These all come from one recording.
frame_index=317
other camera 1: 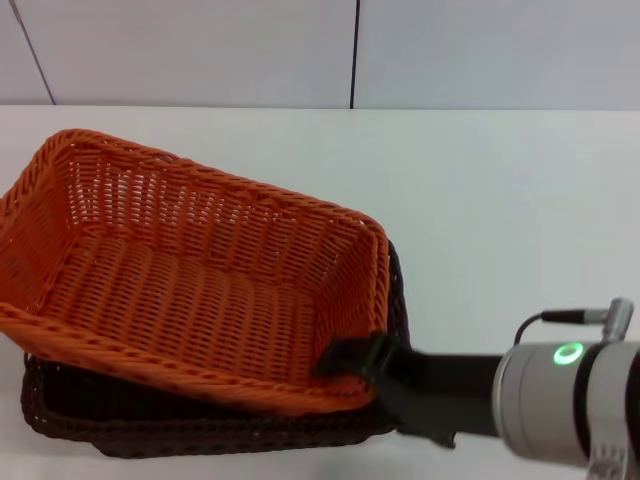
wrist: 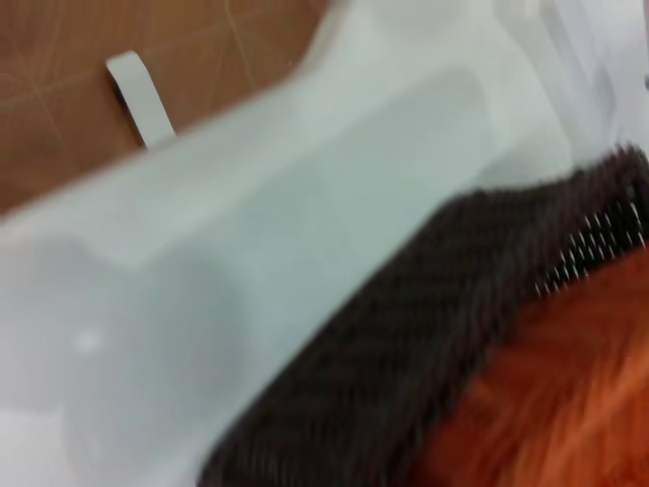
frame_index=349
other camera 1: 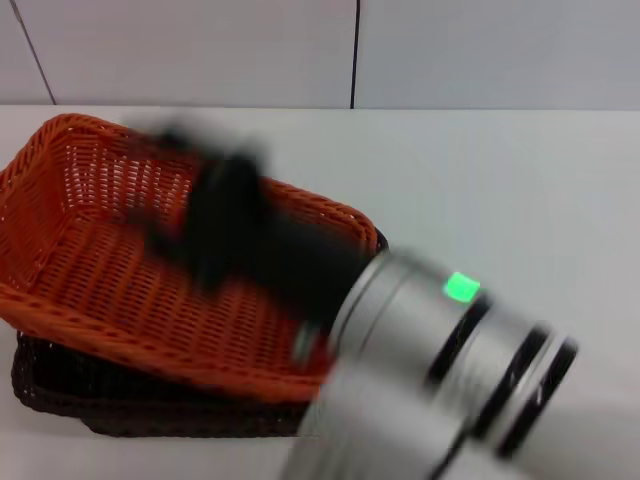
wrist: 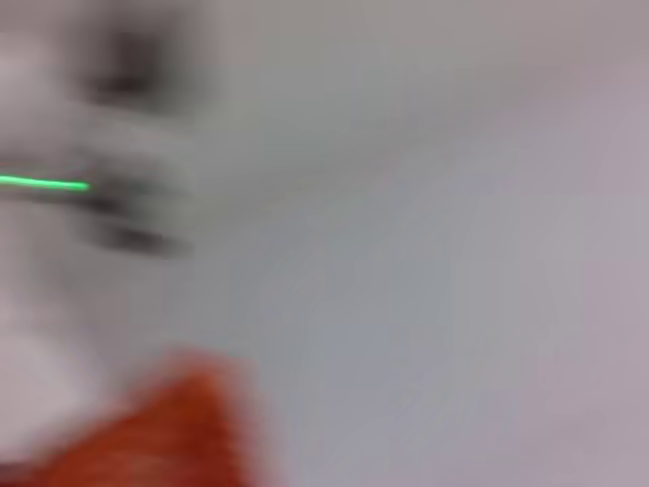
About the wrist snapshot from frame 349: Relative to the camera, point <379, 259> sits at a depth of 64.0 cm.
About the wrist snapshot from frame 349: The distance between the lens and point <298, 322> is 59.4 cm.
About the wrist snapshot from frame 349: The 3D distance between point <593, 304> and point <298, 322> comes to 28.3 cm.
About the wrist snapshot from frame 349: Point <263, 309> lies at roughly 60.5 cm from the camera.
